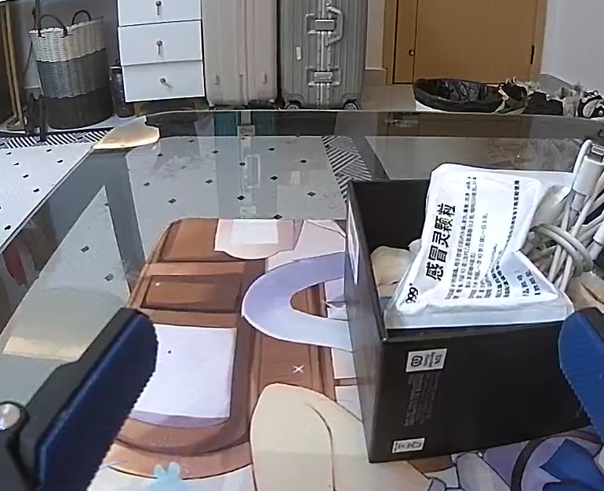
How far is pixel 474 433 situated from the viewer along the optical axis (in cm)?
17.8

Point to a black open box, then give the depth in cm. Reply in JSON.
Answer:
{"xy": [481, 379], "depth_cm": 15.8}

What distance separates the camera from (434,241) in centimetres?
18.4

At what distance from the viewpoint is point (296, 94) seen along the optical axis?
6.142ft

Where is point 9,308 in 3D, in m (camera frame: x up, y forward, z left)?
(-0.047, 0.268, 0.189)

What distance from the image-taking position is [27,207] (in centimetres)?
128.8

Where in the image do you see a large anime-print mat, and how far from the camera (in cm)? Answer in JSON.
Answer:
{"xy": [222, 403], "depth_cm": 21.6}

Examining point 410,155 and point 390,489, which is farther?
point 410,155

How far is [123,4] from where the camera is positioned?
1623 millimetres

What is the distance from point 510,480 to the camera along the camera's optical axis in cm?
17.1

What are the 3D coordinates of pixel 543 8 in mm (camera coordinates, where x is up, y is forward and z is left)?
(1280, 2173, -1321)

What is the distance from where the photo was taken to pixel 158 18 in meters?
1.670

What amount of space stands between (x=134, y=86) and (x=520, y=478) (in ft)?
6.418

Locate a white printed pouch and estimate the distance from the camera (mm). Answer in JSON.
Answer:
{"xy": [481, 261], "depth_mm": 174}

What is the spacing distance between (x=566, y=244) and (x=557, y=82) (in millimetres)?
2497

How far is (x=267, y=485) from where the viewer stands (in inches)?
7.02

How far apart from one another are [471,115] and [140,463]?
0.570 meters

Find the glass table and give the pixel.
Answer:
(206, 167)

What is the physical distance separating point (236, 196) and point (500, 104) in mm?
1005

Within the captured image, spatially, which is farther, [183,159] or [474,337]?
[183,159]

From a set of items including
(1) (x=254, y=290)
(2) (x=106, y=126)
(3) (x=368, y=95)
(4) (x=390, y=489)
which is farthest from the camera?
(3) (x=368, y=95)
